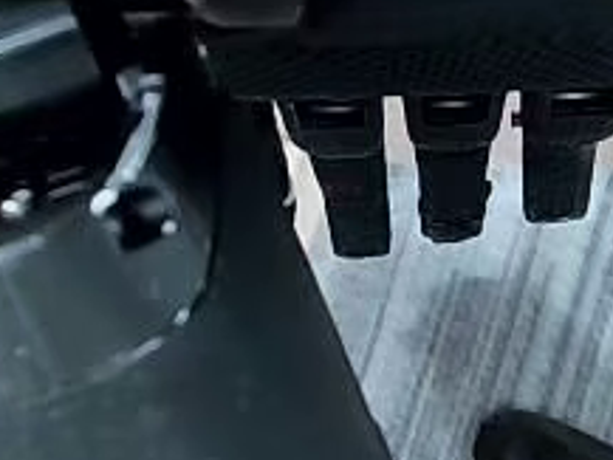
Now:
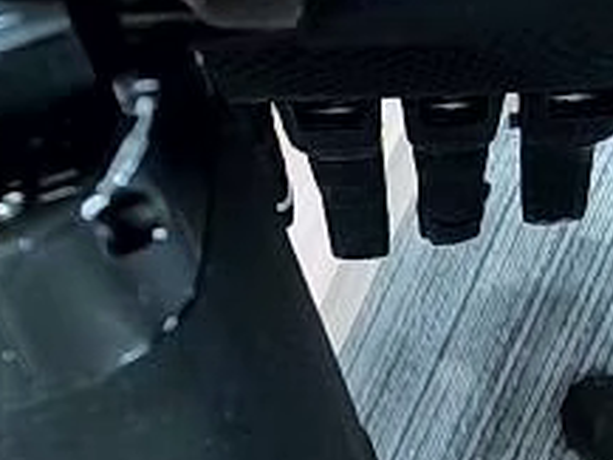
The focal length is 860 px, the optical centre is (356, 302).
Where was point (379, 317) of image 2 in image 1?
hidden
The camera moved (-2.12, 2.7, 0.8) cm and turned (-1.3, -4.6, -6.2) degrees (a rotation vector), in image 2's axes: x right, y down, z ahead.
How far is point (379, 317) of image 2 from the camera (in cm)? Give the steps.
In image 1: hidden, so can't triangulate
Estimated depth ≈ 66.6 cm
